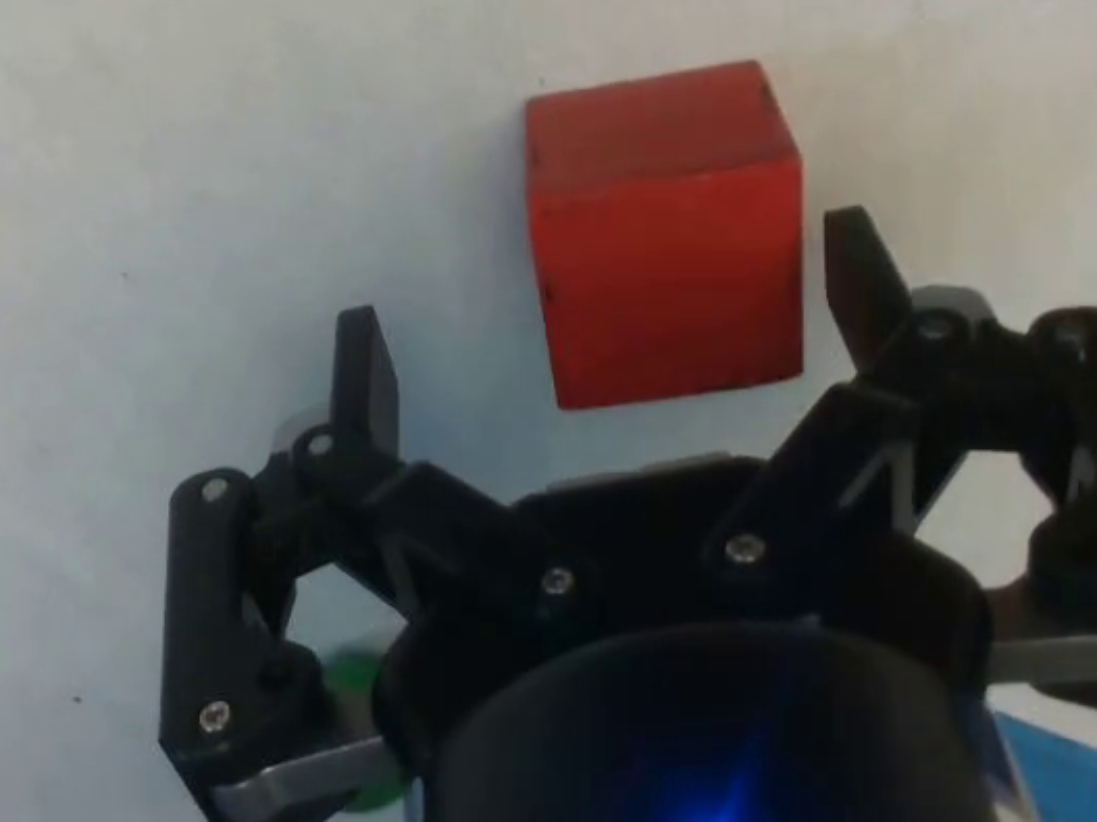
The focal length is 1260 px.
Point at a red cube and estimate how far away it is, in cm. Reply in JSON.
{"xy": [665, 180], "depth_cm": 23.0}
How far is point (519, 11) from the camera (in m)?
0.259
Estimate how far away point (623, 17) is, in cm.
25.8
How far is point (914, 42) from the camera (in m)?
0.259
